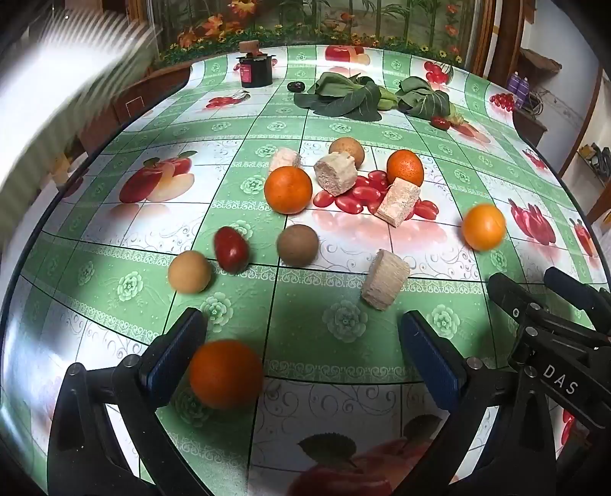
Camera distance of the black canister seen at (257,71) (metres)? -> That's 0.306 m.
Camera distance of the red fruit seen at (231,250) (metres)? -> That's 0.119 m.
Camera distance of the fruit-print tablecloth seen at (325,343) (metres)? -> That's 0.107 m.
Camera distance of pixel (337,260) (metres)? -> That's 0.134 m.
Camera distance of pixel (370,398) (metres)? -> That's 0.090 m.
Camera distance of pixel (167,180) (metres)? -> That's 0.180 m.
